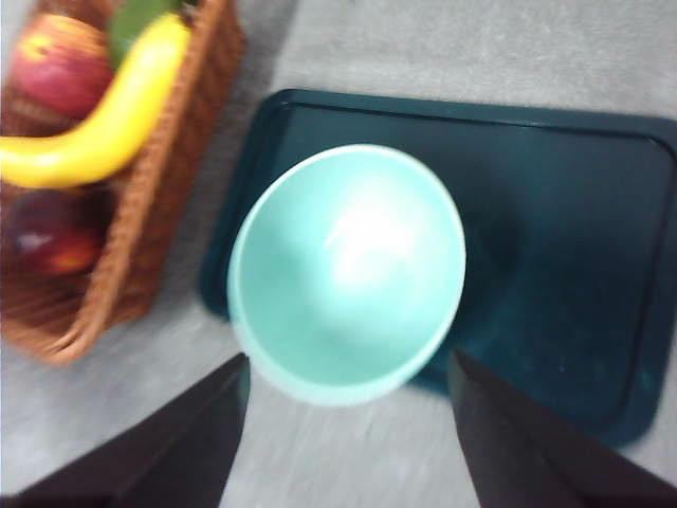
From the gripper's perspective, how far above or below its aim is the apple? Answer: Up: 0.072 meters.
From the wrist camera, does the plum show up left or right of the gripper? Answer: Left.
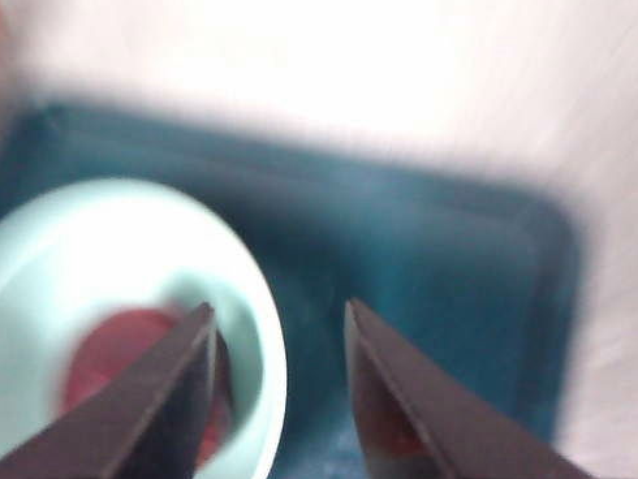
From the wrist camera, does the plum at (130,370) show up left or right of the gripper? Answer: Left.
